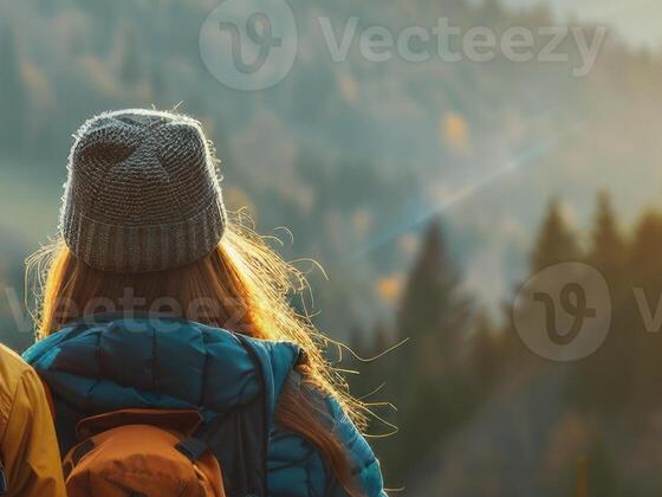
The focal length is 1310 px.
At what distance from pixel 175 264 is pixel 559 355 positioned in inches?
710

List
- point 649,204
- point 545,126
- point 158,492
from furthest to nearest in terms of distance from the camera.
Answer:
point 545,126, point 649,204, point 158,492

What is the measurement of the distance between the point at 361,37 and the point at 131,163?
69.9 m

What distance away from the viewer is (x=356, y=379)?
86.0ft

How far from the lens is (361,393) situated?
27.1 meters

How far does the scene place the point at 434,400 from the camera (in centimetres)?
2249

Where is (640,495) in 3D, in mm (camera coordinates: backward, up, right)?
(-14992, -2857, 3583)

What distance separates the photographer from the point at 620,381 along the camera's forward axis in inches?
660

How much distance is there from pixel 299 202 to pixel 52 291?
189 feet

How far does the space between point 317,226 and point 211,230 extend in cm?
5599

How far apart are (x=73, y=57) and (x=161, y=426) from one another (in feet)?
234

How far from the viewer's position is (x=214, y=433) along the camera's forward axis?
6.67 feet

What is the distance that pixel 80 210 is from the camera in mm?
2171

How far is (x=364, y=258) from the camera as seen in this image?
2228 inches

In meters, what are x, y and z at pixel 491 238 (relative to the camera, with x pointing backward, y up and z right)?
(-57.02, 0.41, 6.95)

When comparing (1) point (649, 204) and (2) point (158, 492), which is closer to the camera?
(2) point (158, 492)

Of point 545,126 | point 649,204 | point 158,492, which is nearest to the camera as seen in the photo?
point 158,492

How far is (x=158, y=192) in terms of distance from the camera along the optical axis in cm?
212

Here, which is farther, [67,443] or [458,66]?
[458,66]

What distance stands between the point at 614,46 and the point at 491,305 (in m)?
47.0

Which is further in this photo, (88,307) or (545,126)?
(545,126)

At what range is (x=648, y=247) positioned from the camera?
61.3 ft

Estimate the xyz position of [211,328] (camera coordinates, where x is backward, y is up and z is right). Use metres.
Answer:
(-2.04, -0.13, -0.19)
